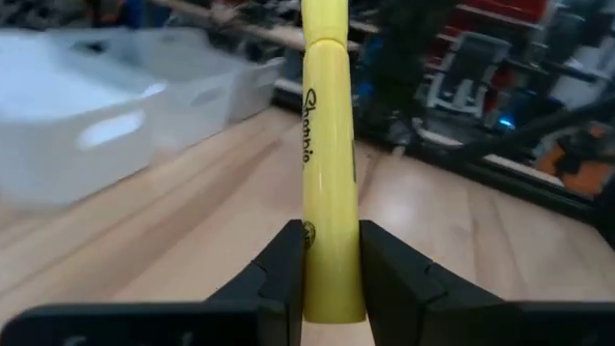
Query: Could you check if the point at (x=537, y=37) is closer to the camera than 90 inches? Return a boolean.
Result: false
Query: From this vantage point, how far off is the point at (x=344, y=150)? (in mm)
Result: The point at (x=344, y=150) sits about 110 millimetres away.
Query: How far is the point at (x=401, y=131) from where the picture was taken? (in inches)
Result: Maybe 21.8 inches.
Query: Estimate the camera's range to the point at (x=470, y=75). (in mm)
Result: I'd estimate 2950 millimetres.
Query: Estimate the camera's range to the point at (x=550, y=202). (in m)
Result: Maybe 0.499 metres.
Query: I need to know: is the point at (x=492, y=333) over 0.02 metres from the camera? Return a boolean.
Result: true
